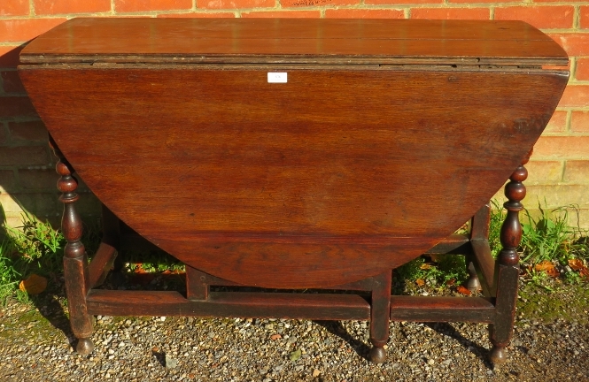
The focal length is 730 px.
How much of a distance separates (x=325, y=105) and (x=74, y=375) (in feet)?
4.05

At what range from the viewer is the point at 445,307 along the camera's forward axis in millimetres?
2373

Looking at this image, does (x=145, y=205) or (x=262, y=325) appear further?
(x=262, y=325)

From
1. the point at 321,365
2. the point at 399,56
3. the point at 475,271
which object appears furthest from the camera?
the point at 475,271

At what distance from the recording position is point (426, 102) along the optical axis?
81.4 inches

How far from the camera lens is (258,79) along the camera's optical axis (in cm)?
205

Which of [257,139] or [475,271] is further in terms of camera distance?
[475,271]

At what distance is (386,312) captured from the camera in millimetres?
2385

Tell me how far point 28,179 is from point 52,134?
991 mm

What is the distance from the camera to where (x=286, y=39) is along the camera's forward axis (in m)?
2.28

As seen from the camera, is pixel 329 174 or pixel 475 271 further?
pixel 475 271

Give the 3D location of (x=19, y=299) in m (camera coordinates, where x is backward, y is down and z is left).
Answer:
(-2.81, 0.42, 1.07)

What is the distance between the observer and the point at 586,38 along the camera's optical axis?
2.83 m

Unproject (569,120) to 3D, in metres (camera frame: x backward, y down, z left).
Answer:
(-2.96, -0.29, -1.12)

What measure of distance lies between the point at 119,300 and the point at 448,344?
115cm

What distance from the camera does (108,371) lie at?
2.43m

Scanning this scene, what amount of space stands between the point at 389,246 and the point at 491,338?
516mm

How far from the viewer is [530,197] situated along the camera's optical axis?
3102 millimetres

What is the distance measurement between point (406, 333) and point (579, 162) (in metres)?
1.09

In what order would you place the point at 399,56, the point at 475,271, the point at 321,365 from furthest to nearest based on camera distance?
the point at 475,271 > the point at 321,365 > the point at 399,56

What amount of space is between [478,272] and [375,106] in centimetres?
90

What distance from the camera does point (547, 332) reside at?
262cm

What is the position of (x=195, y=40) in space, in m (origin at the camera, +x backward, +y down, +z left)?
(-2.27, -0.47, 0.31)
